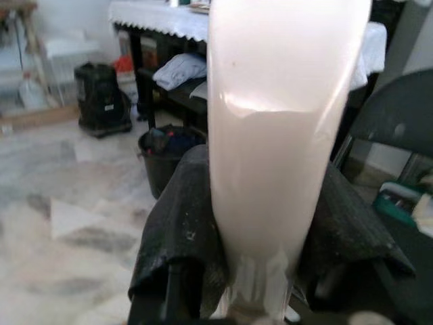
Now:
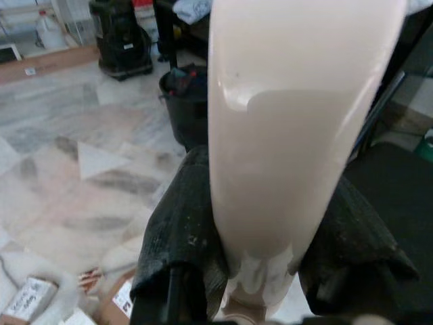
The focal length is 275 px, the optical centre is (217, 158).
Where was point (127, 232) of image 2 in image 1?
[99, 296]
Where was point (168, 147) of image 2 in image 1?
[145, 204]
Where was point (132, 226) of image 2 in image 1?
[105, 288]
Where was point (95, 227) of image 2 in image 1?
[64, 290]
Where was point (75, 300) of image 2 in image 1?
out of view
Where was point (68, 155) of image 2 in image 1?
[40, 213]
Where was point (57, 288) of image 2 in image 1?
out of view
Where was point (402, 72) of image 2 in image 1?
[350, 136]
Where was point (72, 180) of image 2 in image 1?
[43, 239]
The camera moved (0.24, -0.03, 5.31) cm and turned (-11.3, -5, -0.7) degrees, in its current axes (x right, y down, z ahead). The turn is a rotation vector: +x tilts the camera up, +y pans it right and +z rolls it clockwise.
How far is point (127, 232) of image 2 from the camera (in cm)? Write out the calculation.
Same point in image 1: (99, 296)
Lens distortion: small
Corrected for the turn = (99, 296) rotated by (11.3, 5, 0.7) degrees = (133, 229)
Shift in x = 133 - 127 = 6 px, too small to triangulate
Depth ≈ 91.9 cm
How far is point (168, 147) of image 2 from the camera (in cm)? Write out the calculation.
Same point in image 1: (145, 204)
Lens distortion: small
Corrected for the turn = (145, 204) rotated by (11.3, 5, 0.7) degrees = (171, 148)
Shift in x = 171 - 168 = 3 px, too small to triangulate
Depth ≈ 121.1 cm
